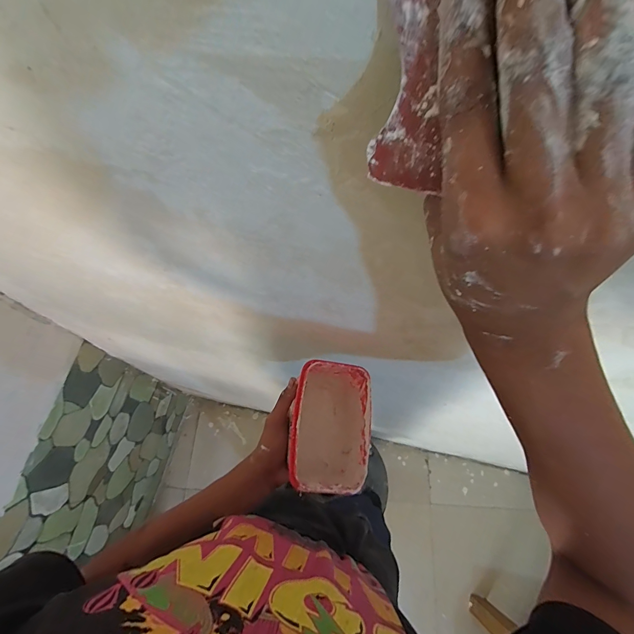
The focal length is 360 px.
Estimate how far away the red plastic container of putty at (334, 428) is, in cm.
48.6
